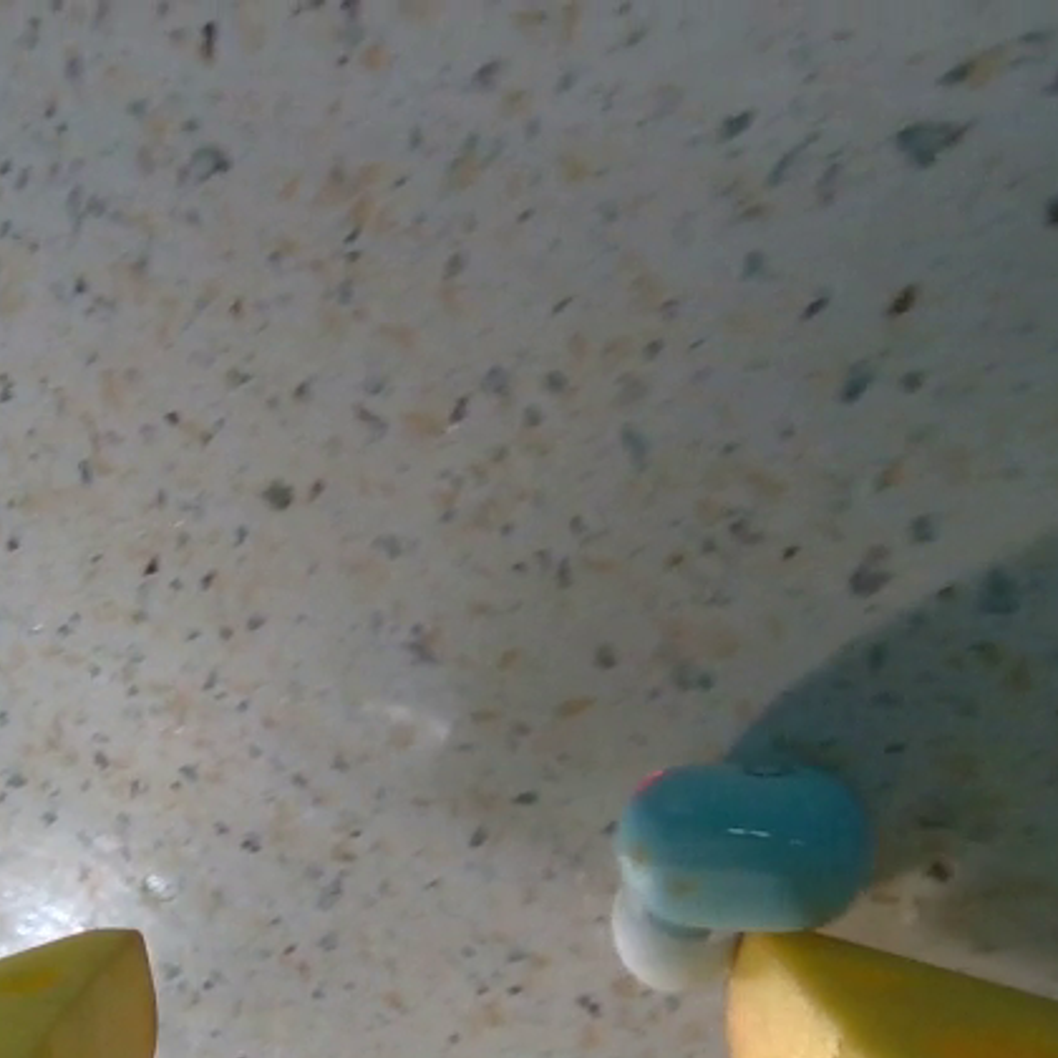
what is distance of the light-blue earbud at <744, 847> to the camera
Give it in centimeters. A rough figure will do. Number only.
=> 9
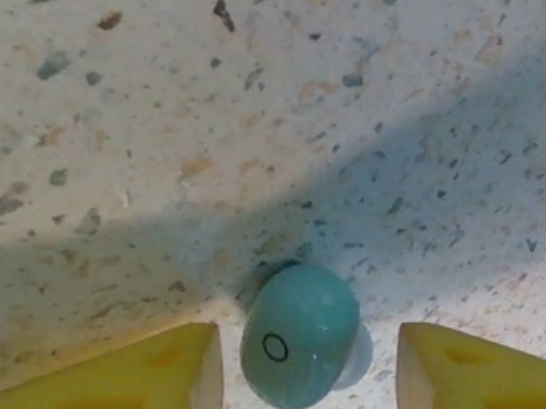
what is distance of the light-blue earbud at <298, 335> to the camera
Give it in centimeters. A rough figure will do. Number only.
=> 9
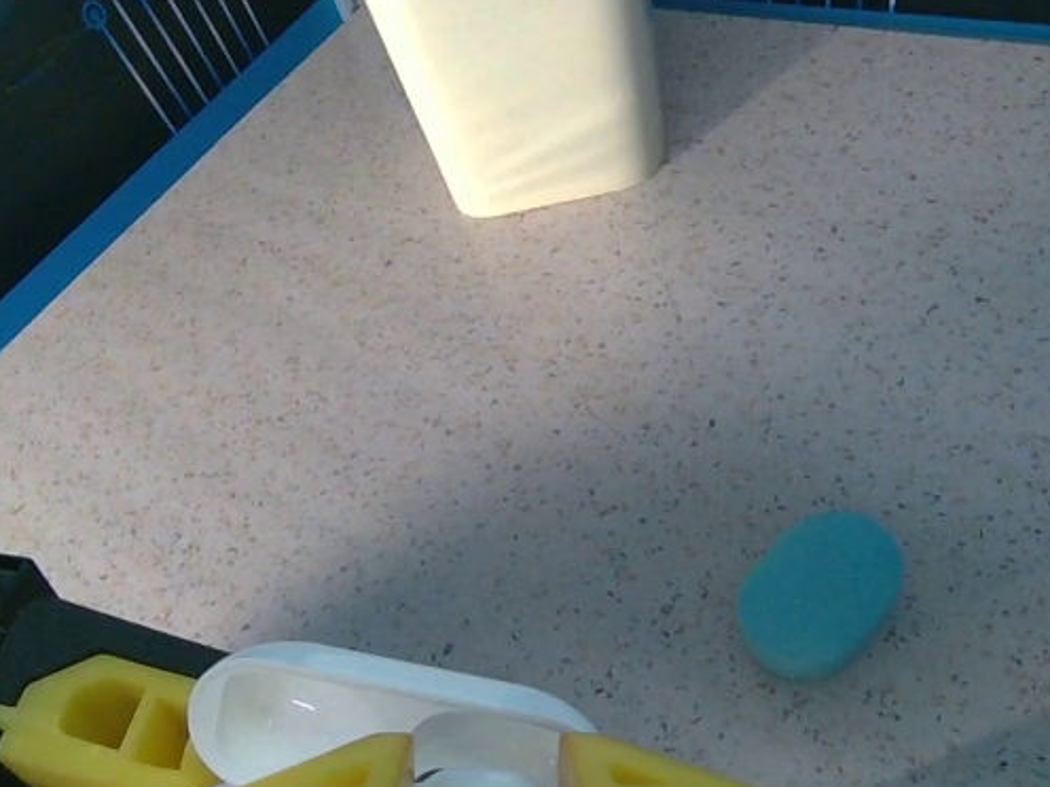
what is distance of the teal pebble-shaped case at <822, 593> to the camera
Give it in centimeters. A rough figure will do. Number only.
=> 27
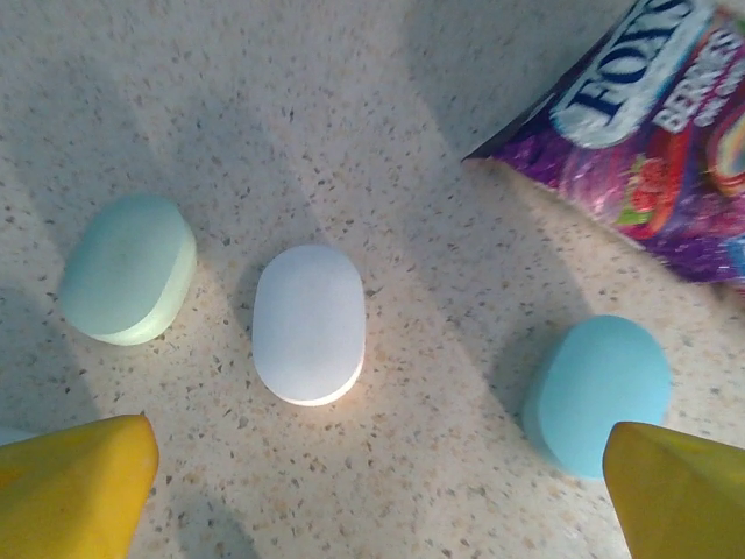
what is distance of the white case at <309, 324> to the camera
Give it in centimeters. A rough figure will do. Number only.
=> 16
